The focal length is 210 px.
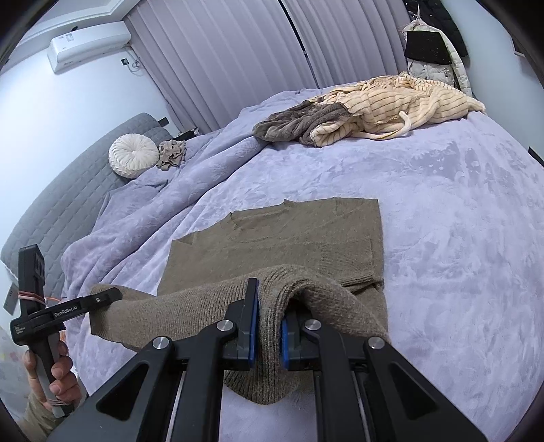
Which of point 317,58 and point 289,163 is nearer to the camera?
point 289,163

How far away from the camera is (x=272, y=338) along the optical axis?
0.266 feet

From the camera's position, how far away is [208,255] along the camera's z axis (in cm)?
41.6

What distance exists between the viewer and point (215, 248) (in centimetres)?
42.9

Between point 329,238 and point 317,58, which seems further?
point 317,58

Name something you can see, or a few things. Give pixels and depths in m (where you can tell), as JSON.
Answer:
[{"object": "sweater", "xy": [282, 238], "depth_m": 0.375}, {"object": "grey headboard", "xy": [67, 190]}]

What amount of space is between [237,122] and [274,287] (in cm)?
128.5

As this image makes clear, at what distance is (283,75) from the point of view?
134.7 centimetres

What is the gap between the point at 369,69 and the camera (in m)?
1.119

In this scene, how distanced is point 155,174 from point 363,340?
4.128ft

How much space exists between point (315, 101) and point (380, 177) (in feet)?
2.312

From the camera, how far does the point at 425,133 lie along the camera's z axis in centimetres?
39.2

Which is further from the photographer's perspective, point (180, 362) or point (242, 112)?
point (242, 112)

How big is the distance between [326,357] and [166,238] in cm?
59.6

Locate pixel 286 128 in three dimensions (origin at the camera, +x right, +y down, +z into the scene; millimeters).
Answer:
(64, -327, 598)

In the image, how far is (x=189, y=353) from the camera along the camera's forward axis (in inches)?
2.60

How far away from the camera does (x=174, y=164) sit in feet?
3.608

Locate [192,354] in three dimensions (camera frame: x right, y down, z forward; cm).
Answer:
(-2.5, 4.3, 6.0)
